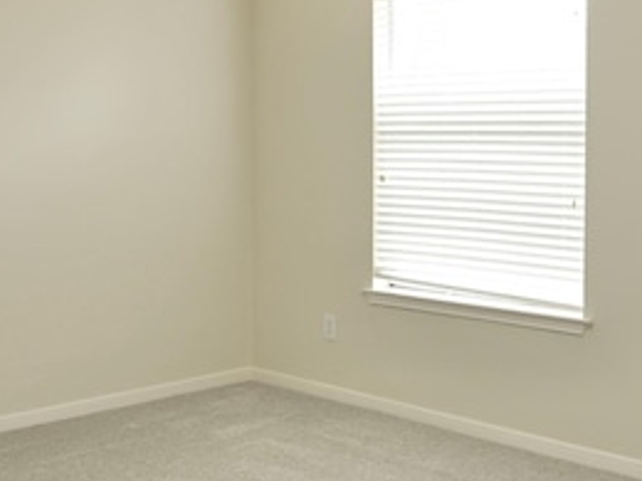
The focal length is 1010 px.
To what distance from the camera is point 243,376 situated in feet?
18.4

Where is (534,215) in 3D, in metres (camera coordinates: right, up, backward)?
(0.91, 0.11, -4.26)

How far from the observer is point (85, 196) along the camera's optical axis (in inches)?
194

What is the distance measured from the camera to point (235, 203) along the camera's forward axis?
5.50 metres

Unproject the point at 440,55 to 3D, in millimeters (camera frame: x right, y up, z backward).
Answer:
(550, 850, -4573)

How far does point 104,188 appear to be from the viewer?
4.99m

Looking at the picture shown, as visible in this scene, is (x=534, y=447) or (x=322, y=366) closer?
(x=534, y=447)

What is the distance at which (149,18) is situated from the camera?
505 centimetres

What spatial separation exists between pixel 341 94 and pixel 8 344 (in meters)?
1.95

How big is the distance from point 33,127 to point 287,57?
1.35 metres

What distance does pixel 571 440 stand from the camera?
4.19 m

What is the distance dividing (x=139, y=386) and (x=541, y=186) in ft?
7.50

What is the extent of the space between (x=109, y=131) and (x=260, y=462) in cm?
180

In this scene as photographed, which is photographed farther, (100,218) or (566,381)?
(100,218)

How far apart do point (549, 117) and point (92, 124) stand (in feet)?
7.15

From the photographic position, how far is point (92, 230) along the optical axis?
4967 mm

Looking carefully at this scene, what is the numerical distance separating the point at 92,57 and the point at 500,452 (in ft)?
8.58

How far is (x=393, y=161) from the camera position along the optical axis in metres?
4.84

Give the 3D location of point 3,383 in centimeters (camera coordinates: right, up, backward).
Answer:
(-142, -64, -473)

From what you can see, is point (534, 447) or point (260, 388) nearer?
point (534, 447)

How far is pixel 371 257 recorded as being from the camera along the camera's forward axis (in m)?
4.99
